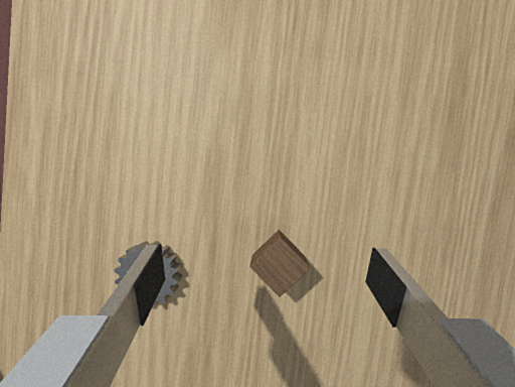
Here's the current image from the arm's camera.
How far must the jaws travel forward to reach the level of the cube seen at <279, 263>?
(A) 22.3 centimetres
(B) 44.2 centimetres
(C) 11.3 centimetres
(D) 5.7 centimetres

D

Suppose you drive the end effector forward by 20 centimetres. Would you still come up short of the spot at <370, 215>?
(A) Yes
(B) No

B

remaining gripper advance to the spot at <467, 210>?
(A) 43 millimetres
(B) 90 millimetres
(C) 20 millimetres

B

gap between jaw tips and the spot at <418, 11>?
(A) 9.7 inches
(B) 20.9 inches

A

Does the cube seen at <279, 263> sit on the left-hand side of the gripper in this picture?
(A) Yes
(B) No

B

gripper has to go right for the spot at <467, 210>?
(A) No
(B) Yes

B

